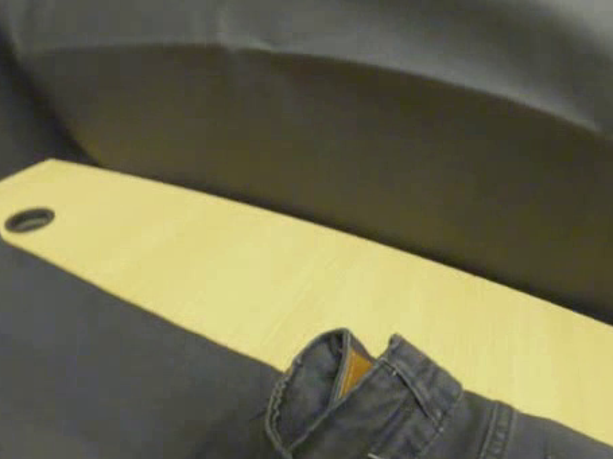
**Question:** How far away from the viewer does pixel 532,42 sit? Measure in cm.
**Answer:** 29.2

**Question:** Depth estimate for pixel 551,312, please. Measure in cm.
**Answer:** 38.6

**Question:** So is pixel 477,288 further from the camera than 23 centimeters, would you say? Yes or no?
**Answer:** yes

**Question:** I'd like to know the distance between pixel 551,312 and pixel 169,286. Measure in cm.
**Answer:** 37.8

